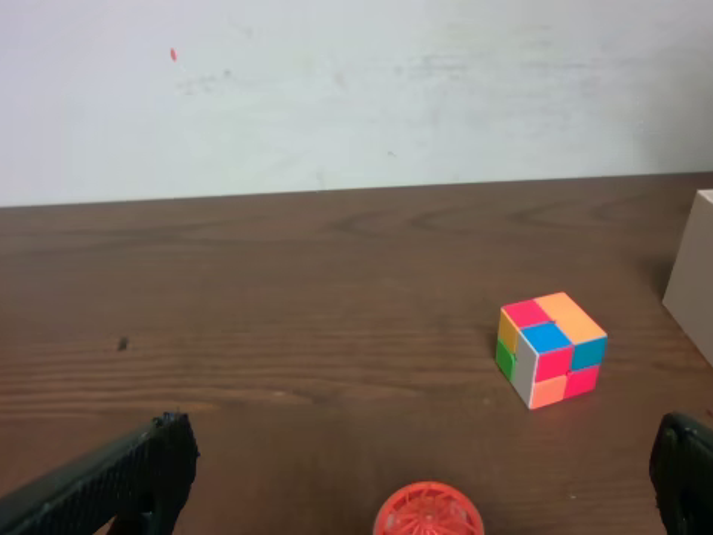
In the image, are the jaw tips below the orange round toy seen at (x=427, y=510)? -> No.
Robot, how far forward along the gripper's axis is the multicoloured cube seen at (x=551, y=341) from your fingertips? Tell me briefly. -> Approximately 0.172 meters.
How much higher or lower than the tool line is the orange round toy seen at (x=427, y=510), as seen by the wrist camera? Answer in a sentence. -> That's 0.132 meters down, gripper frame.
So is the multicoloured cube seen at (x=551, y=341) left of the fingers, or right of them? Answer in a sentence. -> It's right for the multicoloured cube seen at (x=551, y=341).
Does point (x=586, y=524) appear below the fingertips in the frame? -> Yes.
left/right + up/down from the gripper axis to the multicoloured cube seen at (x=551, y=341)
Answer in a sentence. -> Move 0.083 meters right and 0.095 meters down.
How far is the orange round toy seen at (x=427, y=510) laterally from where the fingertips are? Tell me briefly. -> Should be 0.006 meters right.
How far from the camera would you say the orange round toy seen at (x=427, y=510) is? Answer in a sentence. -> That's 0.229 meters.
